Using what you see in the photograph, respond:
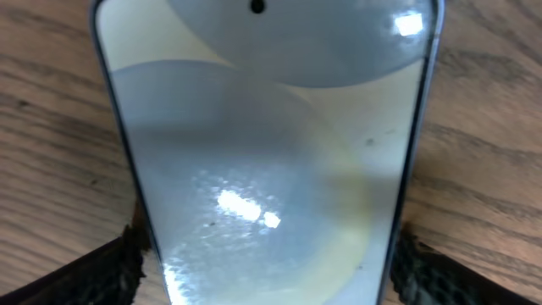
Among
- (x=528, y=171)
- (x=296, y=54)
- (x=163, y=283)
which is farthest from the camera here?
(x=163, y=283)

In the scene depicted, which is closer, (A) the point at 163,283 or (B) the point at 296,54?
(B) the point at 296,54

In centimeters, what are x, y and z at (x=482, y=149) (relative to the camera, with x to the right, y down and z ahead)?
(6.1, -0.1, 7.9)

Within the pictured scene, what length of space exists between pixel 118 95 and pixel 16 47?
32 mm

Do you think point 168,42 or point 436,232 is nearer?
point 168,42

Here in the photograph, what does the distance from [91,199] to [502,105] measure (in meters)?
0.126

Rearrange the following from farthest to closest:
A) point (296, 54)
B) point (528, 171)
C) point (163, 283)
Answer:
point (163, 283) > point (528, 171) > point (296, 54)

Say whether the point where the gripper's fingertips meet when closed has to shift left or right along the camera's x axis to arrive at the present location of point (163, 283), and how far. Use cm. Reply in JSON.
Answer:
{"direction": "left", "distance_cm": 4.2}

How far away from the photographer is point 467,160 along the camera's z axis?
80 millimetres

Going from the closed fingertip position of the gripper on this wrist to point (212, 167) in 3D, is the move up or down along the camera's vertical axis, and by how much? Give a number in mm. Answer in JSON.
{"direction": "up", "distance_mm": 30}

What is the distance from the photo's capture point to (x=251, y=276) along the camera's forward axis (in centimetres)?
9.1

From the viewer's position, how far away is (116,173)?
0.086 meters

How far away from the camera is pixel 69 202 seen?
0.300ft

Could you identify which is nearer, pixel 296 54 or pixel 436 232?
pixel 296 54

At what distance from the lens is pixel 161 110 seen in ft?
0.222

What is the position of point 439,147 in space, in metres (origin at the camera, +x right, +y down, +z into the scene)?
(0.048, -0.001, 0.079)

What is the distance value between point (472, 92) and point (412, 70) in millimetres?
25

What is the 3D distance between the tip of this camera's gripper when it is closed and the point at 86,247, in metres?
0.067

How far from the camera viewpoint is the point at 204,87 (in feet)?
0.212

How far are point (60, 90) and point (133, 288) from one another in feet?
0.217

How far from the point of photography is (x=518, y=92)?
72mm

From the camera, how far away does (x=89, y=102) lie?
76mm

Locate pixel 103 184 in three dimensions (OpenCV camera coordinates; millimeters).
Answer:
(-54, 10, 88)

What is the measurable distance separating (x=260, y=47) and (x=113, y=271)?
76mm

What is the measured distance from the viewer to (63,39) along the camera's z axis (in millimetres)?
70

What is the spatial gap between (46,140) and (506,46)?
0.128 metres

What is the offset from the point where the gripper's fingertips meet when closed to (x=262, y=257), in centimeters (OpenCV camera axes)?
(-0.2, -0.1, -0.8)
